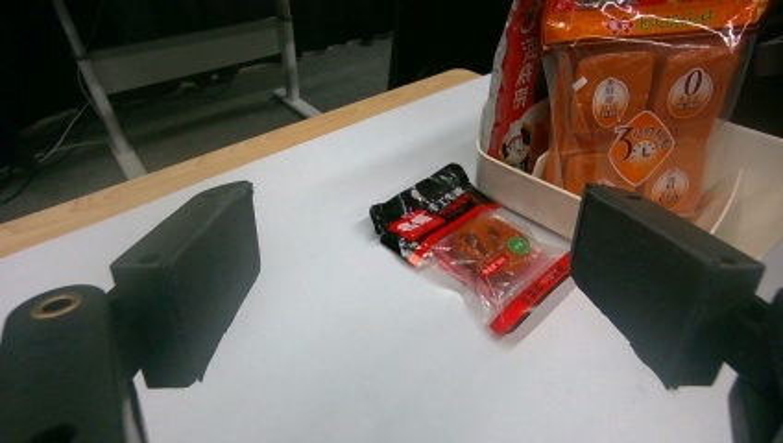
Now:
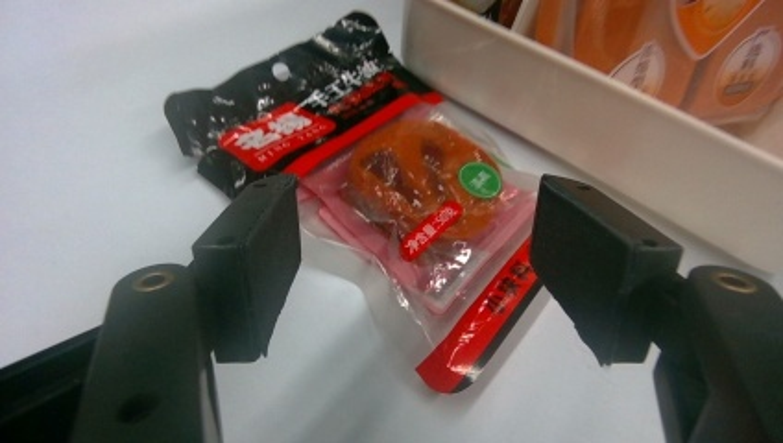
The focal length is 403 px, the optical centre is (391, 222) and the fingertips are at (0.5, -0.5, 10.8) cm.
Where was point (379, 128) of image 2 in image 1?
[467, 221]
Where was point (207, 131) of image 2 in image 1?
[384, 223]
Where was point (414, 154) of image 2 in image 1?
[485, 233]
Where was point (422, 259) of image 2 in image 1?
[490, 280]
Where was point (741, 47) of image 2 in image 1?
[661, 178]
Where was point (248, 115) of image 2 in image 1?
[401, 215]
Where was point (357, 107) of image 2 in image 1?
[454, 211]
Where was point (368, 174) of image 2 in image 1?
[463, 242]
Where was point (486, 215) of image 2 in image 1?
[522, 262]
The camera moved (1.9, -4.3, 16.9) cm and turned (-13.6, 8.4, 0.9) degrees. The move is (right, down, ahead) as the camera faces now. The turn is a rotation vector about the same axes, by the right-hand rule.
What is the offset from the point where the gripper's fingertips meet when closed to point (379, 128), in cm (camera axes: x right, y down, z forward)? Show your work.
Same point in image 1: (467, 221)
Lens distortion: small, but the point shifts too little to triangulate reliably
Depth ~ 17.0 cm
Right of the camera = (x - centre x) * depth / focal length = (379 - 391) * 17.0 / 403 = -0.5 cm
Down from the camera = (y - centre y) * depth / focal length = (128 - 222) * 17.0 / 403 = -4.0 cm
From the fingertips = (right, down, depth) - fingertips = (-0.5, -4.0, 17.0) - (0.5, -0.5, 10.8) = (-1.0, -3.5, 6.2) cm
Is that point where the fingertips would close? no
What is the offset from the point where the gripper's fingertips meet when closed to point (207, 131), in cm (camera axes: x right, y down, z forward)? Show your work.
Same point in image 1: (384, 223)
Lens distortion: small
Without the rotation = (384, 223) rotated by (13.6, -8.4, -0.9) degrees = (322, 125)
Parallax in x = 322 - 207 = 115 px
Pixels from centre = 322 - 391 = -69 px
Depth = (focal length * move right - pixels from centre * move ahead) / parallax = (403 * 1.9 - (-69) * 16.9) / 115 = (765.7 - (-1166.1)) / 115 = 1931.8 / 115 = 16.8 cm
Right of the camera = (x - centre x) * depth / focal length = (207 - 391) * 16.8 / 403 = -7.7 cm
Down from the camera = (y - centre y) * depth / focal length = (131 - 222) * 16.8 / 403 = -3.8 cm
From the fingertips = (right, down, depth) - fingertips = (-7.7, -3.8, 16.8) - (0.5, -0.5, 10.8) = (-8.2, -3.3, 6.0) cm
Is that point where the fingertips would close? no
